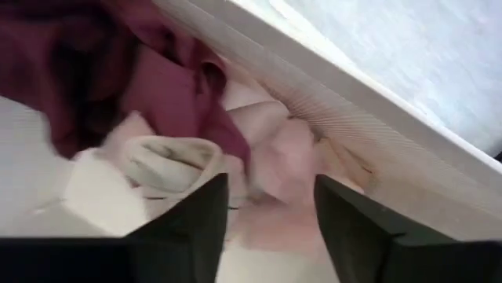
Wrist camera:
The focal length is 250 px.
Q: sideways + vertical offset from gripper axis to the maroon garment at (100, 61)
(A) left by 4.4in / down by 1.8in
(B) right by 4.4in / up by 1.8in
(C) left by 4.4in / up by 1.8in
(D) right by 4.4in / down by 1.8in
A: (C) left by 4.4in / up by 1.8in
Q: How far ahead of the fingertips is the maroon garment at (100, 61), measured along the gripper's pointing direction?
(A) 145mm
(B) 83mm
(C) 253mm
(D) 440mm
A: (B) 83mm
